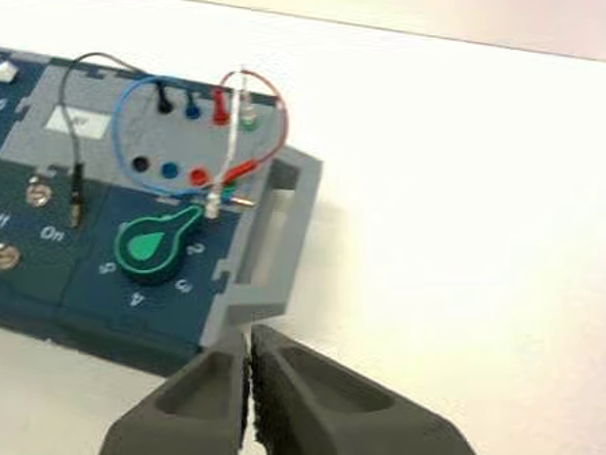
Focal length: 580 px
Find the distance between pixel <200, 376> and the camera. 0.101 m
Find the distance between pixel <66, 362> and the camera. 0.434 m
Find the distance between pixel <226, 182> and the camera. 0.411 m
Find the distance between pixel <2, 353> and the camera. 0.433 m
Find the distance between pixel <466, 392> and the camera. 0.448 m
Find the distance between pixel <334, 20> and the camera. 0.622 m
